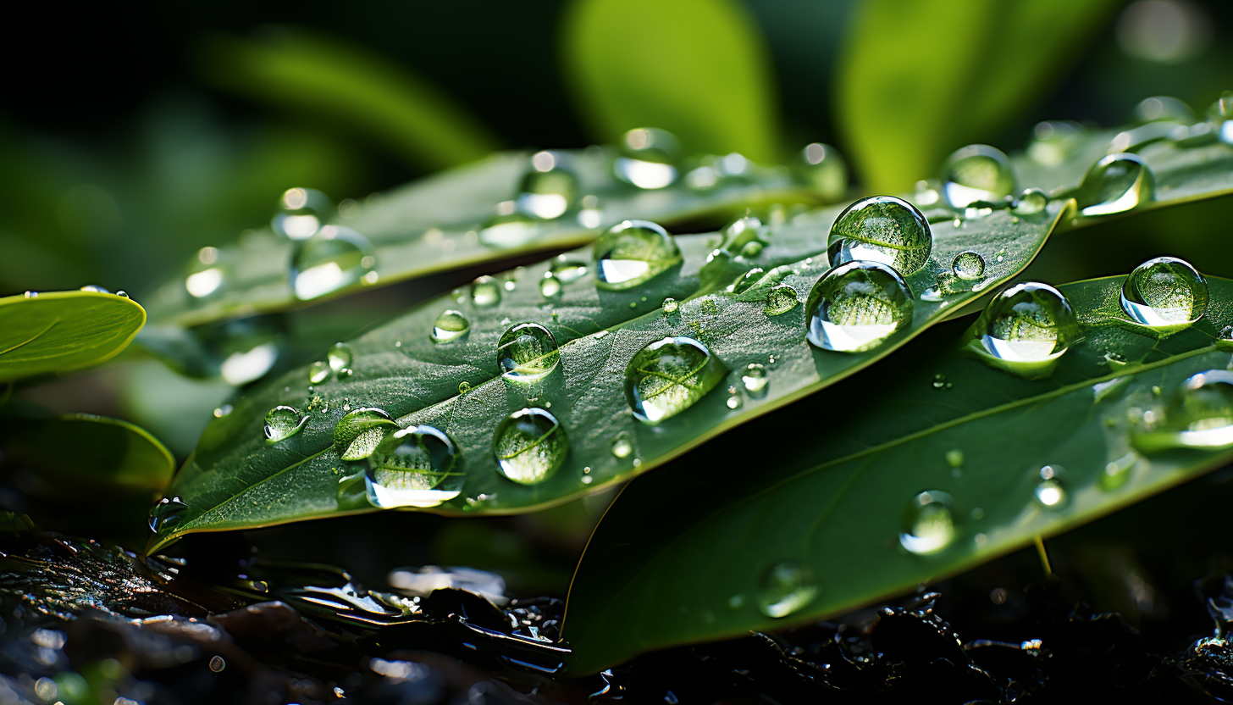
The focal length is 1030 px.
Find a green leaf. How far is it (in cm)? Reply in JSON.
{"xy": [575, 380], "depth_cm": 5.7}
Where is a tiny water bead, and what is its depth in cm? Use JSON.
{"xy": [857, 307], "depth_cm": 5.4}
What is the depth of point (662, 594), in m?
0.053
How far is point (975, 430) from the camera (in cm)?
5.3
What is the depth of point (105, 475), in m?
0.068
